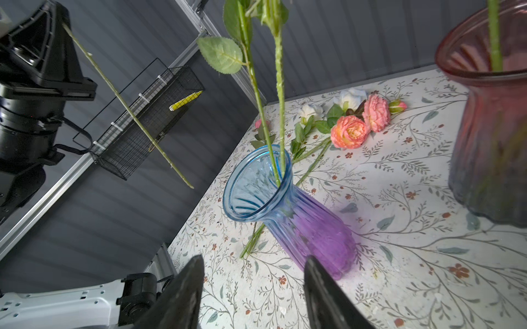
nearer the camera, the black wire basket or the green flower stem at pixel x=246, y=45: the green flower stem
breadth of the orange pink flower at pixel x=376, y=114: 5.1cm
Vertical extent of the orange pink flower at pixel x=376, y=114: 6.5cm
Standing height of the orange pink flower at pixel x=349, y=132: 5.8cm
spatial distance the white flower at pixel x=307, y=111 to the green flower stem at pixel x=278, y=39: 42.0cm
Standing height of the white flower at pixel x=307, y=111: 6.2cm
